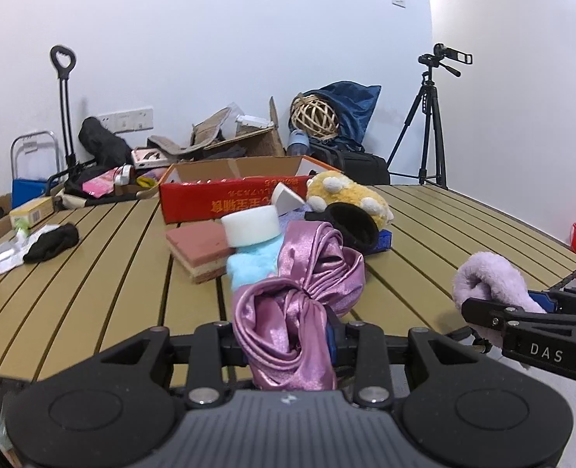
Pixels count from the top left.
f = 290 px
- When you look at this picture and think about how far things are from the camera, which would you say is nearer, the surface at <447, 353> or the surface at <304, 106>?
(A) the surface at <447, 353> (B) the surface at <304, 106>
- A
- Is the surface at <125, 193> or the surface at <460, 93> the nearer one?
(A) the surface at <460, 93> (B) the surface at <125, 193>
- B
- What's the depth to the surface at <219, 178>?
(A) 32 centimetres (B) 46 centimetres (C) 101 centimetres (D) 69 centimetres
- D
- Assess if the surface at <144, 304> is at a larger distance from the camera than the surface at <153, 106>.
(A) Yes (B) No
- B
